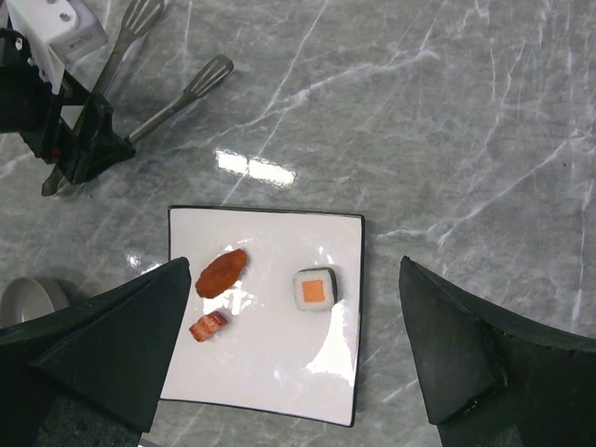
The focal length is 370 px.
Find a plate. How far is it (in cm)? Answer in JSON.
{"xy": [295, 270], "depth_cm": 39.1}
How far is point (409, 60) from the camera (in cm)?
38.9
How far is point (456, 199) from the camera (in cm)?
37.9
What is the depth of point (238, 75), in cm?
41.8
